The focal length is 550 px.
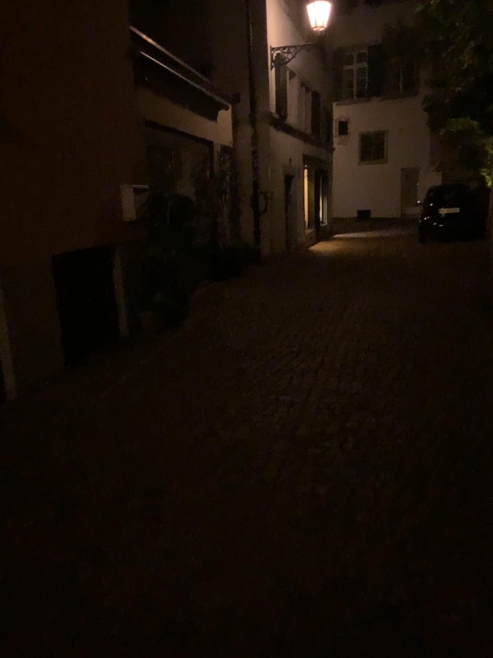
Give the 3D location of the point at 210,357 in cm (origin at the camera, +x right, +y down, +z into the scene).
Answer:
(-32, 32, 499)

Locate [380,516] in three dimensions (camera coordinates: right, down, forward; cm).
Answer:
(61, 89, 249)

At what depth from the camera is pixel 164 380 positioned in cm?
441

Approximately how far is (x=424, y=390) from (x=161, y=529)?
2.33 metres

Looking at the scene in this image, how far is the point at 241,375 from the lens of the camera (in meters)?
4.50

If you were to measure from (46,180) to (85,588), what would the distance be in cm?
326

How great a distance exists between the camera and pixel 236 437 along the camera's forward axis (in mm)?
3377

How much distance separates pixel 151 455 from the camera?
3145 millimetres

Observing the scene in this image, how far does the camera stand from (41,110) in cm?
426

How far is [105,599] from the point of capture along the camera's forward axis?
2033 millimetres

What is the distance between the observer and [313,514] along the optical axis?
2533 mm

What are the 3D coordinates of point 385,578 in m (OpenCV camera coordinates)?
(0.54, 0.98, 2.09)

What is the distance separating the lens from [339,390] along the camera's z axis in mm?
4102

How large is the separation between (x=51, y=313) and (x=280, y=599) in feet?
10.2

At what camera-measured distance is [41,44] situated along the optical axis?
4246mm

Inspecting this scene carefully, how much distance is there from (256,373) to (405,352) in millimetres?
1425

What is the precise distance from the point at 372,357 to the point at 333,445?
1.79m

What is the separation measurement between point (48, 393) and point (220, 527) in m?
2.21
